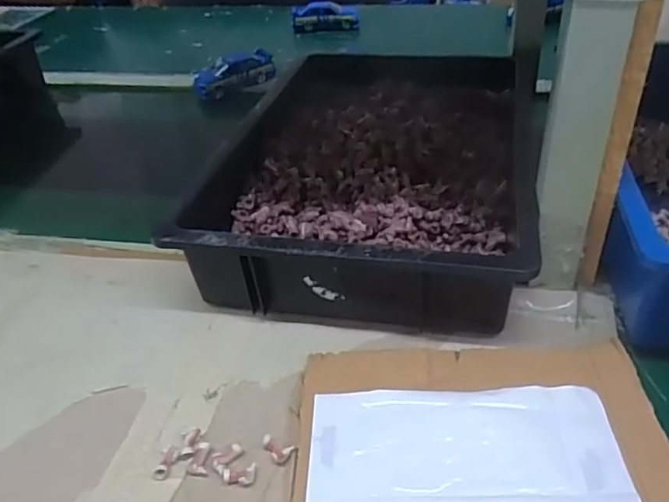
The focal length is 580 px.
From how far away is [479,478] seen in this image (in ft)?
1.269

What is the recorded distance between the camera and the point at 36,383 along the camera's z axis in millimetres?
495

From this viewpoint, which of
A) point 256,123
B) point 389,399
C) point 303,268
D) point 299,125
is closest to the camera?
point 389,399

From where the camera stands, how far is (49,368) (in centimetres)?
50.6

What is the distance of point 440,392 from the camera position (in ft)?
1.442

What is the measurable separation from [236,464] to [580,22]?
384mm

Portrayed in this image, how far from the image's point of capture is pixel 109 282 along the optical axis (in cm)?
57.9

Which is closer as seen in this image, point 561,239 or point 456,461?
point 456,461

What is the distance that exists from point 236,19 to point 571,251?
0.962 m

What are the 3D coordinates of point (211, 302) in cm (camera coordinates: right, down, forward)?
(-11.5, 4.9, 55.0)

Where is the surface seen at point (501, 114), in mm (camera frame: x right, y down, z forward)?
(206, -168, 696)

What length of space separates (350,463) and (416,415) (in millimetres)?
60

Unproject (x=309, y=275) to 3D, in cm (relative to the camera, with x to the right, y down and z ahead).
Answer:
(-2.1, 2.1, 49.4)

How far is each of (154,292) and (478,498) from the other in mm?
352

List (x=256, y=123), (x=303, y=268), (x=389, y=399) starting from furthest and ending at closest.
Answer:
(x=256, y=123) > (x=303, y=268) > (x=389, y=399)

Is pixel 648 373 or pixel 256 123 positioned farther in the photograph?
pixel 256 123

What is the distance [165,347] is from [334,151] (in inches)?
10.99

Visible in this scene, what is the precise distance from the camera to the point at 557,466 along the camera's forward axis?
0.386 m

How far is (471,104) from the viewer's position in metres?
0.722

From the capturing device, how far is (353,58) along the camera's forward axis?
2.647 ft

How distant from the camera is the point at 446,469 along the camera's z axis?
394 mm

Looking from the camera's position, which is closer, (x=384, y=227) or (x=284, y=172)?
(x=384, y=227)

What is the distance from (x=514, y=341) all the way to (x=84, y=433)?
0.350 meters
